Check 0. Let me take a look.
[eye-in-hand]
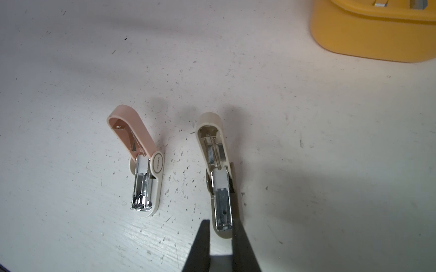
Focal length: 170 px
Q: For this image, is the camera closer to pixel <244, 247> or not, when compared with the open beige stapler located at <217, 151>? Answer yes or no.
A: yes
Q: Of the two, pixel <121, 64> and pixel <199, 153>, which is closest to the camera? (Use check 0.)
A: pixel <199, 153>
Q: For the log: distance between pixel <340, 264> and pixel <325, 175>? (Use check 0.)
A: around 0.072m
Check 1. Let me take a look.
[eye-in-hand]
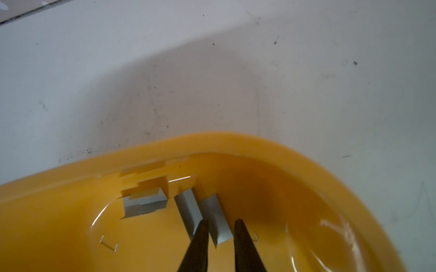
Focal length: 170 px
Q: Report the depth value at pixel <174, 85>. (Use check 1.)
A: around 0.117m
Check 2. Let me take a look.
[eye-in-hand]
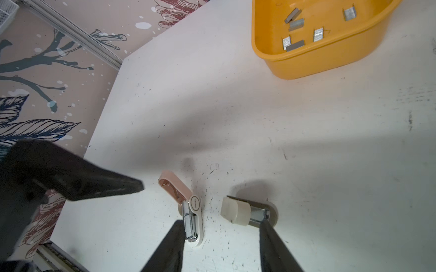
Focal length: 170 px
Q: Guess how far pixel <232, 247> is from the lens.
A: around 0.224m
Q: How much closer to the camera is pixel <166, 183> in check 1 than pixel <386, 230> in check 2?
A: 0.041m
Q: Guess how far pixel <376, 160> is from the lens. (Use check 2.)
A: around 0.171m
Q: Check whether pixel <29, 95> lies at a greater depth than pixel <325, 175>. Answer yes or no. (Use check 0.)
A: yes
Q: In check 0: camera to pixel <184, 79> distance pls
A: around 0.227m
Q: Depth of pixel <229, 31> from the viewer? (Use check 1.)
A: around 0.114m
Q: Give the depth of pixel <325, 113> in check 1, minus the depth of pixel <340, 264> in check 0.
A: -0.045m
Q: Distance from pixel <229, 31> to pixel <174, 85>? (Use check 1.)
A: around 0.052m
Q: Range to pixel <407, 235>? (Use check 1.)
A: around 0.095m
